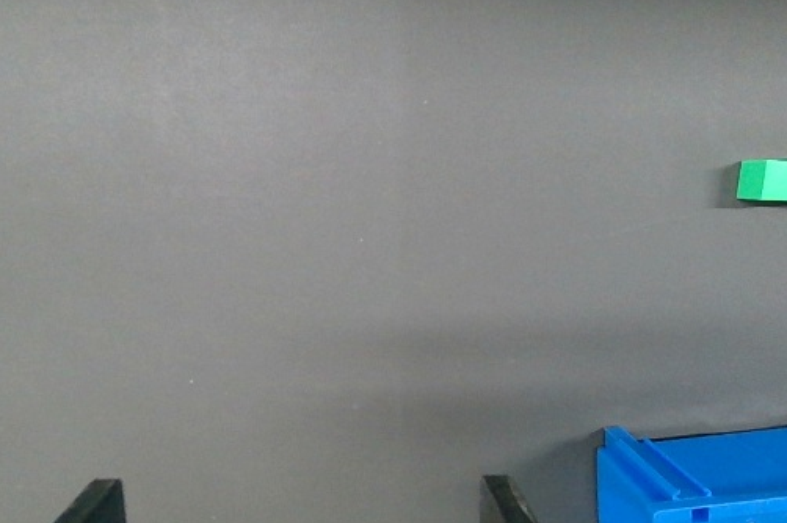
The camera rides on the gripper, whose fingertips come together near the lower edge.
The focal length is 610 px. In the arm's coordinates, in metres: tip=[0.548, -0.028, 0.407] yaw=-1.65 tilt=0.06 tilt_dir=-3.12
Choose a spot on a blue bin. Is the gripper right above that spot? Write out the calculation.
Blue bin: pixel (740, 508)
Going straight down, the gripper lands at: (330, 291)
Offset right in the picture ≈ 0.315 m
Offset up in the picture ≈ -0.156 m
Picture right, in the arm's axes = (cos(yaw), sin(yaw)) = (cos(-1.65), sin(-1.65)) = (-0.079, -0.997)
Picture up, in the arm's axes = (-sin(yaw), cos(yaw)) = (0.997, -0.079)
Move = offset right × picture right + offset up × picture up = 0.315 × (-0.079, -0.997) + (-0.156) × (0.997, -0.079) = (-0.180, -0.302) m
Goal = tip + move = (0.548, -0.028) + (-0.180, -0.302) = (0.368, -0.330) m
Length of the move = √((-0.180)² + (-0.302)²) = 0.352 m
Lined up (within 0.02 m)? 0.352 ≥ 0.02, so no
